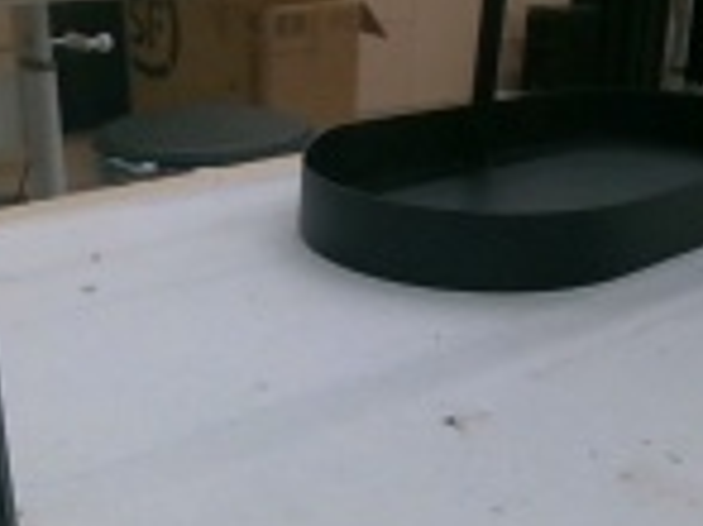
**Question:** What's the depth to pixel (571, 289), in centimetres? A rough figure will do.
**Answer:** 38 centimetres.

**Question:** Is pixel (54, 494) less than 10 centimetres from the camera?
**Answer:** No.

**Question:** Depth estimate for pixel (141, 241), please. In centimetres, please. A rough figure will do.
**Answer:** 42 centimetres.

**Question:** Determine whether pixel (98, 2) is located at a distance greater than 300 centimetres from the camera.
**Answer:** No.

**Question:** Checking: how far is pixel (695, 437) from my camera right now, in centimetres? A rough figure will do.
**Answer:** 27 centimetres.

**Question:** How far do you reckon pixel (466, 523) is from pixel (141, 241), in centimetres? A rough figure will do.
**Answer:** 23 centimetres.

